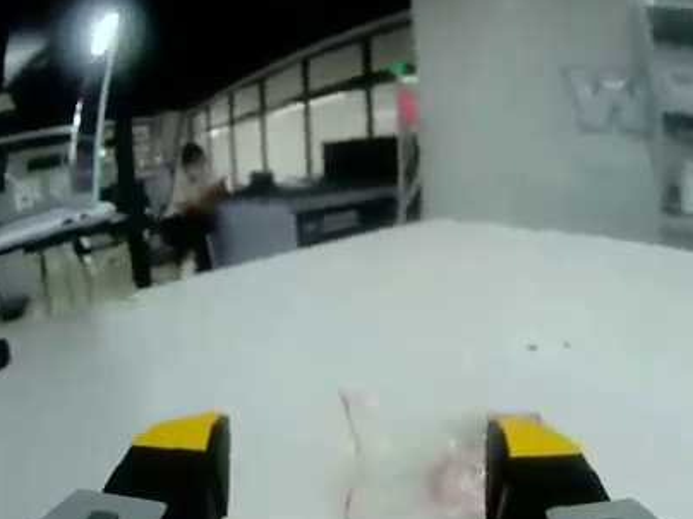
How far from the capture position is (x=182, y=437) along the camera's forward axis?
0.278 feet

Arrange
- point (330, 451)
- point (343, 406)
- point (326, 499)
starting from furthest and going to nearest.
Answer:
point (343, 406) → point (330, 451) → point (326, 499)

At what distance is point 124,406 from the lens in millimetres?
220

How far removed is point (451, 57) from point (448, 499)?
280.2cm

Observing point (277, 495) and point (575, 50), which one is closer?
point (277, 495)

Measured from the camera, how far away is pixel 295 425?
8.50 inches

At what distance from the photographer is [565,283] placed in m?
0.44

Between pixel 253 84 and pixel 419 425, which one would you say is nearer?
pixel 419 425

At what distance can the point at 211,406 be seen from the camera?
232mm

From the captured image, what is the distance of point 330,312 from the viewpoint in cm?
40.0

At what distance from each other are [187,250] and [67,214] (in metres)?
2.53

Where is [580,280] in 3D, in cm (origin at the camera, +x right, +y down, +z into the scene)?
(34.2, 3.1, 45.2)

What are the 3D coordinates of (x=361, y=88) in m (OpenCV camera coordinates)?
(0.155, -1.839, 3.585)

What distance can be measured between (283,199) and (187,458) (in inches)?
83.77

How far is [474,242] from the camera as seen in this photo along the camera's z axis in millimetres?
722

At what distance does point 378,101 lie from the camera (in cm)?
350.3

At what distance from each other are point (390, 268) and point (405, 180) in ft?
7.30

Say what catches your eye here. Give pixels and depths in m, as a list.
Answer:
- resealable bag (405, 490): 0.158 m
- white table (290, 328): 0.362 m
